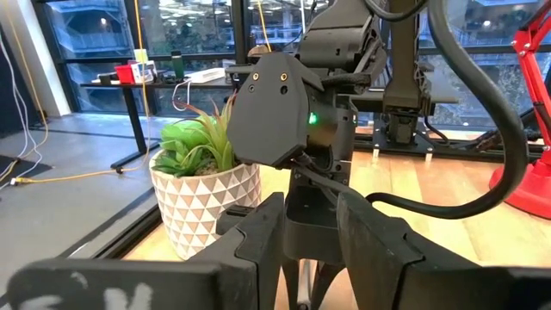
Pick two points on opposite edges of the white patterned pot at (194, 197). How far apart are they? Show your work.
True size: about 12.2 cm
Opposite edges: (160, 208), (260, 182)
Size in pixels = sqrt((260 - 160)^2 + (208 - 182)^2) = 103 px
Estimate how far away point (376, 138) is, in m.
0.652
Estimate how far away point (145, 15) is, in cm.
336.5
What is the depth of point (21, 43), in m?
3.424
